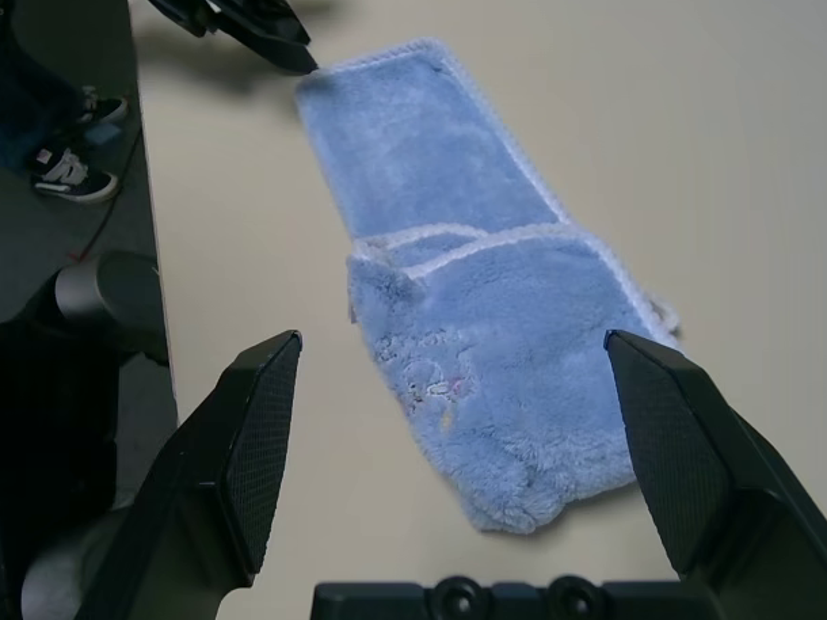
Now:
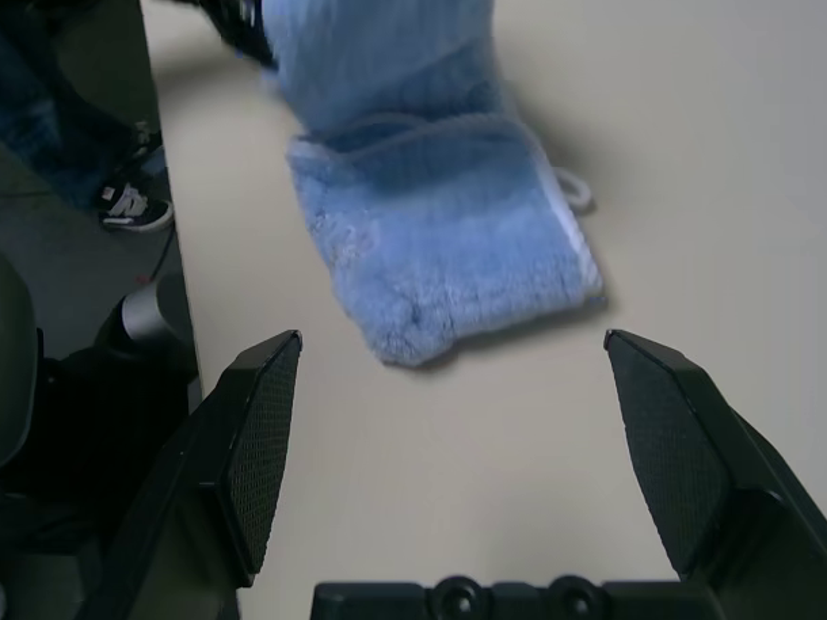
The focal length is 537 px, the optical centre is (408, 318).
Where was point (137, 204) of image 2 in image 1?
[76, 172]
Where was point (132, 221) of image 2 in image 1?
[68, 190]
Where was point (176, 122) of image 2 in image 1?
[154, 98]
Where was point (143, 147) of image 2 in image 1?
[88, 113]
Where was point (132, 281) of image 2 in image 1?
[61, 254]
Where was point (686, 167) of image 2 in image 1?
[653, 213]
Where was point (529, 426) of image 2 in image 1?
hidden
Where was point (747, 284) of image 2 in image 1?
[699, 327]
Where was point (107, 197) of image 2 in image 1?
[43, 160]
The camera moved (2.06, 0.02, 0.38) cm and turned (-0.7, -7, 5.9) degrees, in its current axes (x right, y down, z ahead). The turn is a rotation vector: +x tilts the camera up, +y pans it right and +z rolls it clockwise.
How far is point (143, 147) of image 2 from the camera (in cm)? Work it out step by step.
Match in image 1: (88, 113)
Lens distortion: small
Corrected for the turn = (88, 113) rotated by (0.7, 7, -5.9) degrees = (152, 148)
Shift in x = 152 - 143 = 9 px, too small to triangulate
Depth ~ 143.7 cm
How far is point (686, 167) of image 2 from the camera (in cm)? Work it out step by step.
Match in image 1: (653, 213)
Lens distortion: small
Corrected for the turn = (653, 213) rotated by (0.7, 7, -5.9) degrees = (724, 169)
Shift in x = 724 - 686 = 38 px
Pixels from centre = 724 - 408 = 316 px
Depth = (focal length * move right - pixels from centre * move ahead) / shift = (537 * 2.06 - 316 * 0.38) / 38 = (1106.22 - 120.08) / 38 = 986.14 / 38 = 26.0 cm
